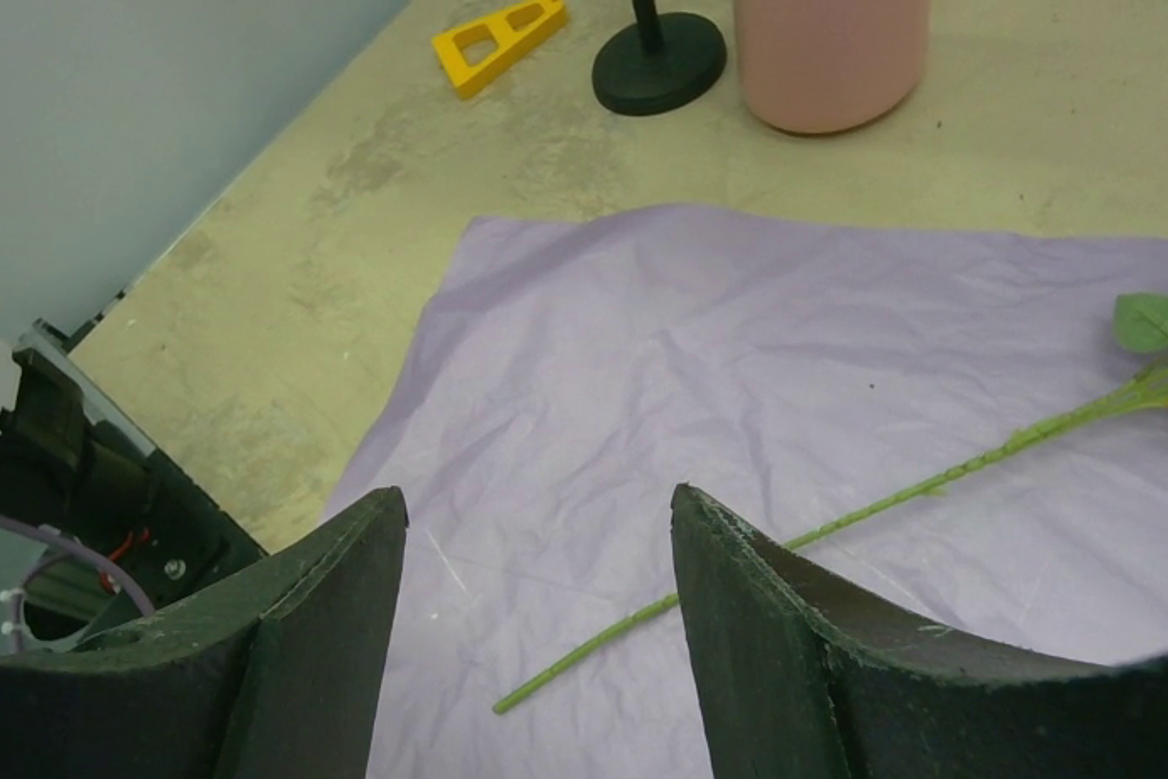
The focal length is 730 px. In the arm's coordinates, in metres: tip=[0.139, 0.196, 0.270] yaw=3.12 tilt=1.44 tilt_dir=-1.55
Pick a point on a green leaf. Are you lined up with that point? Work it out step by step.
Green leaf: at (1153, 319)
Where the gripper would land if lowered straight down: (713, 765)
Gap right in the image ≈ 0.239 m
Gap up in the image ≈ 0.171 m
Image right, in the arm's axes = (cos(yaw), sin(yaw)) = (cos(3.12), sin(3.12)) = (-1.000, 0.022)
Image up, in the arm's axes = (-sin(yaw), cos(yaw)) = (-0.022, -1.000)
Move = gap right * image right + gap up * image up = 0.239 * (-1.000, 0.022) + 0.171 * (-0.022, -1.000) = (-0.243, -0.166) m
New position = tip + move = (0.139, 0.196) + (-0.243, -0.166) = (-0.104, 0.030) m
Length of the move = sqrt((-0.243)^2 + (-0.166)^2) = 0.294 m
Lined up (within 0.02 m)? 0.294 >= 0.02, so no
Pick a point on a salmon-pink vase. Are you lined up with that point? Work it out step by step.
Salmon-pink vase: at (831, 54)
Where the gripper would land if lowered straight down: (713, 765)
Gap right in the image ≈ 0.142 m
Gap up in the image ≈ 0.382 m
Image right, in the arm's axes = (cos(yaw), sin(yaw)) = (cos(3.12), sin(3.12)) = (-1.000, 0.022)
Image up, in the arm's axes = (-sin(yaw), cos(yaw)) = (-0.022, -1.000)
Move = gap right * image right + gap up * image up = 0.142 * (-1.000, 0.022) + 0.382 * (-0.022, -1.000) = (-0.150, -0.379) m
New position = tip + move = (0.139, 0.196) + (-0.150, -0.379) = (-0.011, -0.183) m
Length of the move = sqrt((-0.150)^2 + (-0.379)^2) = 0.408 m
Lined up (within 0.02 m)? 0.408 >= 0.02, so no
